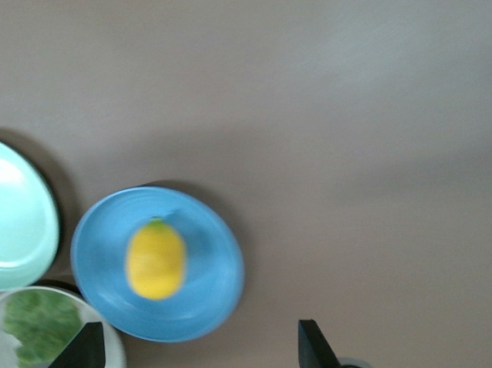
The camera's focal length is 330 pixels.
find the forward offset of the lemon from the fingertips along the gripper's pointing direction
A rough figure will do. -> 19 cm
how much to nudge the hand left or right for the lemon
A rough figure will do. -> 6 cm left
